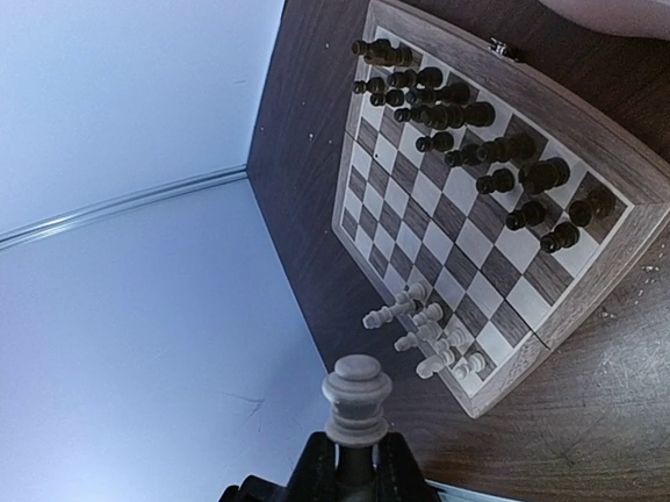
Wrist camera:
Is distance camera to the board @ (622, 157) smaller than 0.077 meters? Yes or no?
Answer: no
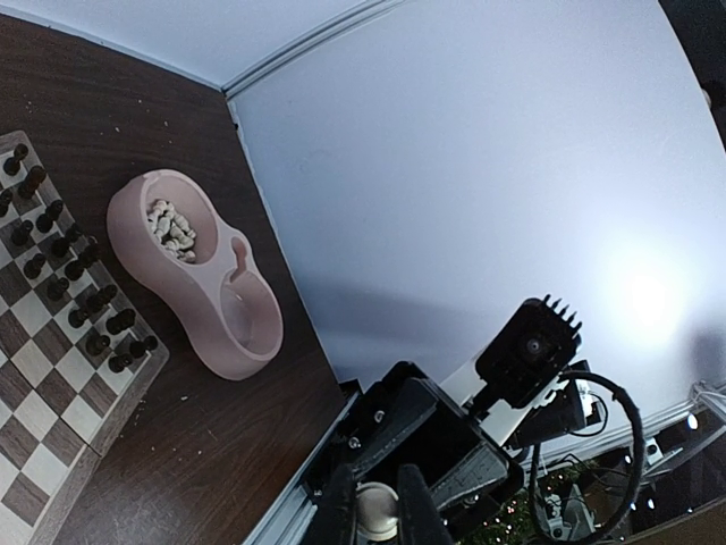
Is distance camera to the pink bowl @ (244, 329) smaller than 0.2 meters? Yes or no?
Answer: no
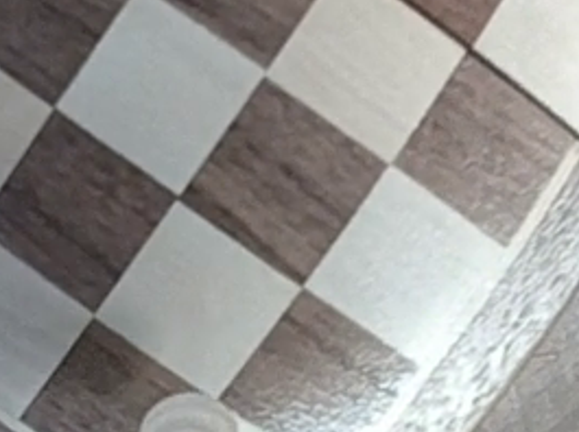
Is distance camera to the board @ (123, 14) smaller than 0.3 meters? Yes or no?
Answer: yes
